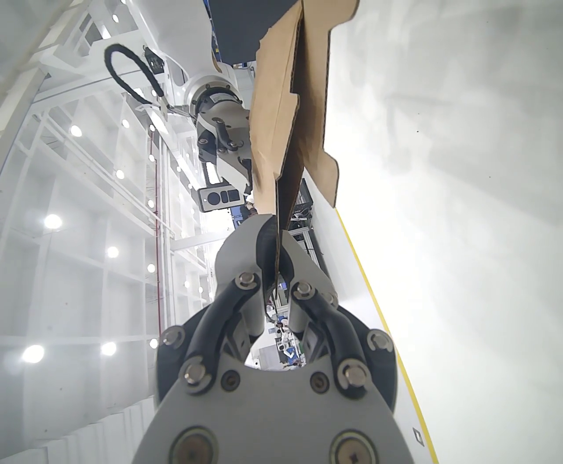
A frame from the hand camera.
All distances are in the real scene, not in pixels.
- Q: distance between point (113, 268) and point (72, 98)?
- Around 4.33 meters, point to point.
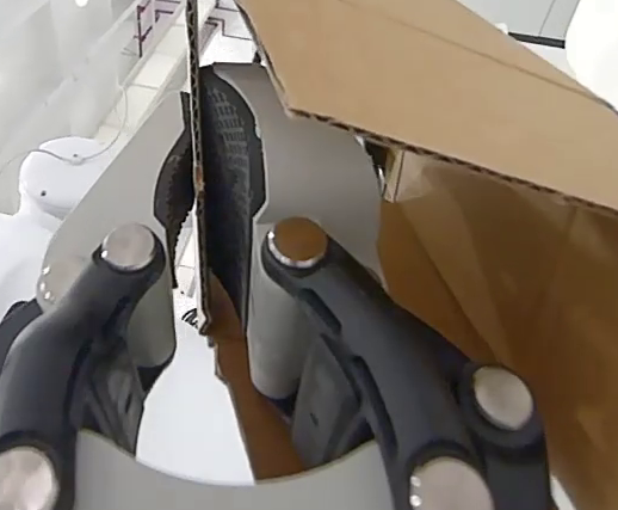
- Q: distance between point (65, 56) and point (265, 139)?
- Around 6.32 meters, point to point.
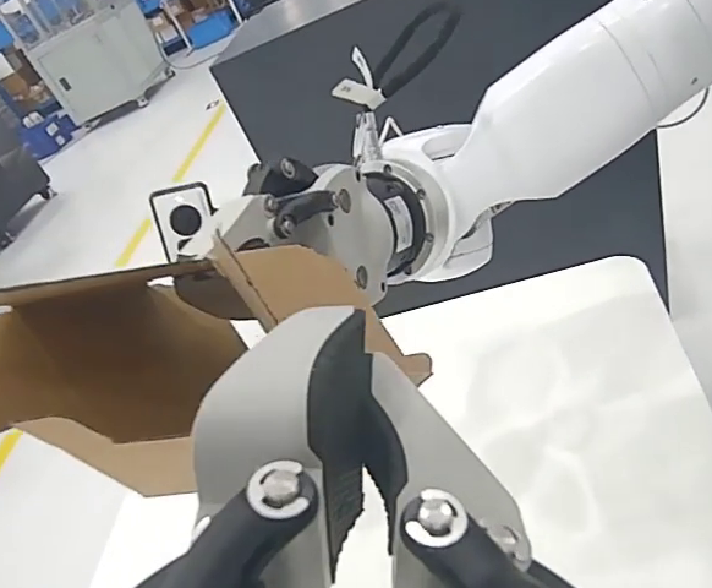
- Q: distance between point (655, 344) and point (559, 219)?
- Around 0.74 meters, point to point.
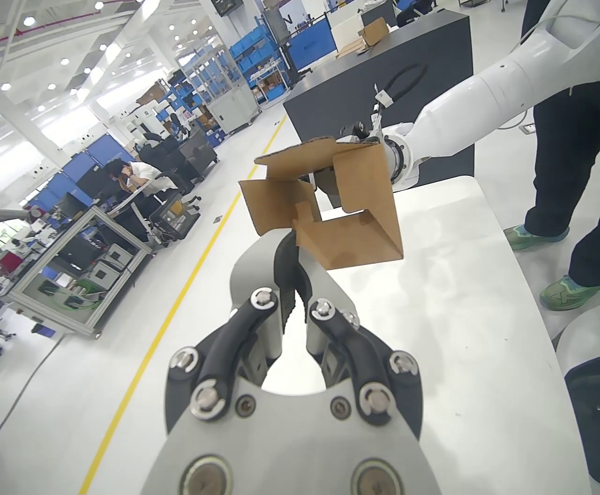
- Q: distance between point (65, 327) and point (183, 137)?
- Around 3.69 meters, point to point.
